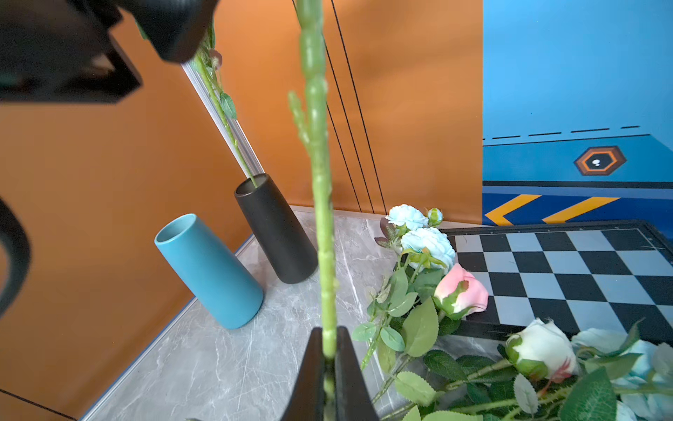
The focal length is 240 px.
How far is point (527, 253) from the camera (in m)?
0.336
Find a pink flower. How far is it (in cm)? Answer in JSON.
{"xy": [461, 294], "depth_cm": 28.2}
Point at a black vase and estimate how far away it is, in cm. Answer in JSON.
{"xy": [284, 240], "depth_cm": 43.9}
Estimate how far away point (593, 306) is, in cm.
26.5
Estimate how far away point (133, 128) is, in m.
0.521
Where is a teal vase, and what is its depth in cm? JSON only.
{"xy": [199, 258], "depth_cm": 38.0}
